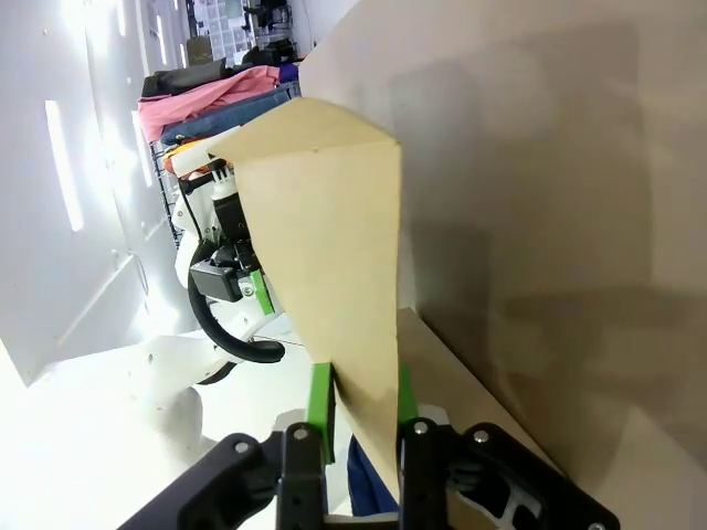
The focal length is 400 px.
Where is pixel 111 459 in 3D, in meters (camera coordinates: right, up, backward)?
(-1.380, -1.058, -1.791)

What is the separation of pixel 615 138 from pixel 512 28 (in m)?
0.069

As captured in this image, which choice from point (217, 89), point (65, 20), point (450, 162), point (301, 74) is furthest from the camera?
point (65, 20)

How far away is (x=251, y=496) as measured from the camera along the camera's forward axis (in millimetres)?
96

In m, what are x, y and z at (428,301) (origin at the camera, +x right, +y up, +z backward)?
(0.064, -0.025, -0.343)

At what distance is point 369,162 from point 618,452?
15.5cm

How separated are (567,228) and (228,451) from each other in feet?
0.478

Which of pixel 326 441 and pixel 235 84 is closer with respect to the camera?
pixel 326 441

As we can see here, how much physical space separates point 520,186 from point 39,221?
3.048 m

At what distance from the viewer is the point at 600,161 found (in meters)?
0.117

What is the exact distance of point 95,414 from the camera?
1744mm

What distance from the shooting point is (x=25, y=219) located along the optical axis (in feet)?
6.540

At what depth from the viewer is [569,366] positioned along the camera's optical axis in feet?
0.529

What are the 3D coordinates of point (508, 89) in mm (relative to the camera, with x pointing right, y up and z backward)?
(68, 81, -155)

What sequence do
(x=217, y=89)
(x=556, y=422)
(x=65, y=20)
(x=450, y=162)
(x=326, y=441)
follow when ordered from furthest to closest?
(x=65, y=20) > (x=217, y=89) > (x=450, y=162) > (x=556, y=422) > (x=326, y=441)

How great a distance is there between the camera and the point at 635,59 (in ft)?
0.280

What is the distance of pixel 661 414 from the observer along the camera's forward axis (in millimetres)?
107

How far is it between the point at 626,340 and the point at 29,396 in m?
2.580

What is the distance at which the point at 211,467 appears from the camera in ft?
0.297

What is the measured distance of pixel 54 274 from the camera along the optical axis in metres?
2.283

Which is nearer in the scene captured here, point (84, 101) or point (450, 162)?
point (450, 162)

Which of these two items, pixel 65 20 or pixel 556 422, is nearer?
pixel 556 422

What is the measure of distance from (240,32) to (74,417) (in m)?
6.660
